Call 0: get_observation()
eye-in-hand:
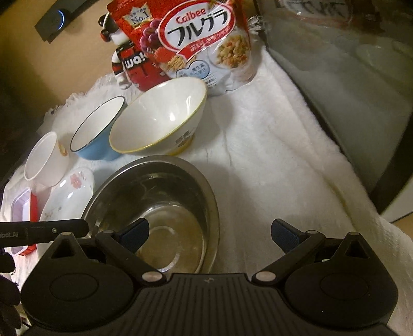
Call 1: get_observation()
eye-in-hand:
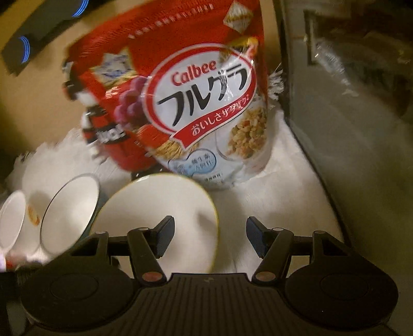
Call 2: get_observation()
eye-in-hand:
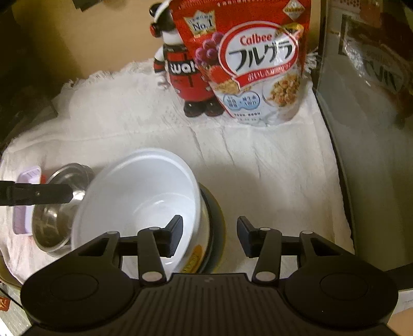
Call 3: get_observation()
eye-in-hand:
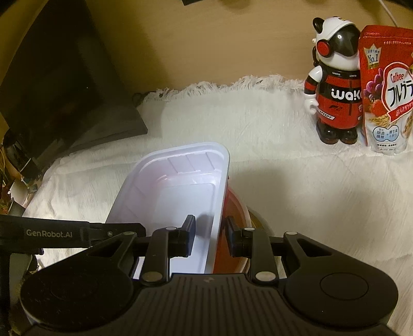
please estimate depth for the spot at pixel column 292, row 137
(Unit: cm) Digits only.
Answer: 36.2
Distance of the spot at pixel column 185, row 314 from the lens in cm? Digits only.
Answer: 4.1
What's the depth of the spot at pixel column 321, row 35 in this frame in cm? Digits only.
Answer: 19.3
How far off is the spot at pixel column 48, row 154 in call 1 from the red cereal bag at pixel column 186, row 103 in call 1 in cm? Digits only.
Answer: 38.6
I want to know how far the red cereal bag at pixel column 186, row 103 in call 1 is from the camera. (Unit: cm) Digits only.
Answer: 19.6
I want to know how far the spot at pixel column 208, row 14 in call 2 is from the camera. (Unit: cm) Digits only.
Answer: 20.1
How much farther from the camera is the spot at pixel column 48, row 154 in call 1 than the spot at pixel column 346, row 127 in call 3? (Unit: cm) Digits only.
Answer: 6.1
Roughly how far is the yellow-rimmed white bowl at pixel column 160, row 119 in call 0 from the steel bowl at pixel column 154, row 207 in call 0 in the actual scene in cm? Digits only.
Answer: 17.0
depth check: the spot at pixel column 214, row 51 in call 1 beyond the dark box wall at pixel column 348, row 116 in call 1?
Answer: yes
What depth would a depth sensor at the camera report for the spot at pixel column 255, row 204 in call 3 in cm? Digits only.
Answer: 31.5
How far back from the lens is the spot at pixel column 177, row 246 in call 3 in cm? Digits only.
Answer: 9.1
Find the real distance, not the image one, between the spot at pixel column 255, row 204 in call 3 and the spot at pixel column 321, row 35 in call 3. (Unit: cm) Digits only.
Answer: 29.4
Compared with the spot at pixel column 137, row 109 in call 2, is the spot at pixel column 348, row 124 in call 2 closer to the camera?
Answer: yes
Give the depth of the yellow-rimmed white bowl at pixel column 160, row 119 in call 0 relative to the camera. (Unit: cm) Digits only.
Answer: 31.4
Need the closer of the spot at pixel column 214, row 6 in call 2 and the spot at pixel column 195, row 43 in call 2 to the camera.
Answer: spot at pixel column 214, row 6 in call 2
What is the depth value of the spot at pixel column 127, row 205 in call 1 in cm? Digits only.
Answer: 18.7
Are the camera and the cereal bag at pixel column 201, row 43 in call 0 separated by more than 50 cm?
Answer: no
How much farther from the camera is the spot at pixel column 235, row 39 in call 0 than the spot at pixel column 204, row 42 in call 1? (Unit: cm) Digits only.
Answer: 10.3
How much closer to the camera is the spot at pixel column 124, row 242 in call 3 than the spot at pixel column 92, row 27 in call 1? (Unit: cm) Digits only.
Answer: 12.5
